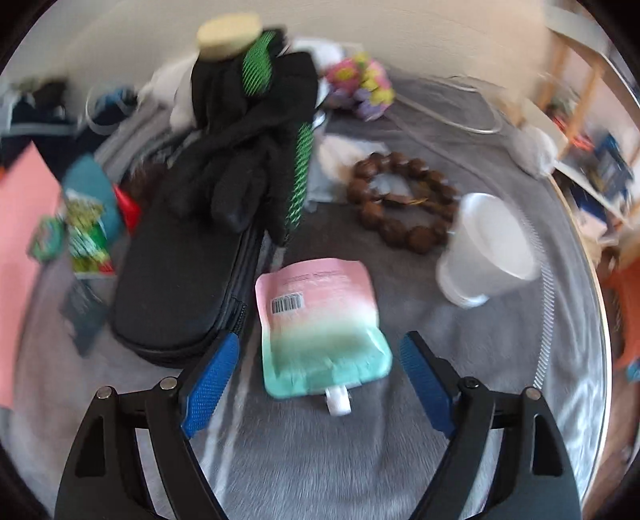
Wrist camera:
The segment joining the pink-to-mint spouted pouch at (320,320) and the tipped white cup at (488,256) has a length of 9.6cm.
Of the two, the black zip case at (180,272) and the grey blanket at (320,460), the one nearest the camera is the grey blanket.
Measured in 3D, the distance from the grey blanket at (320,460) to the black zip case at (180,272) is 12.9cm.
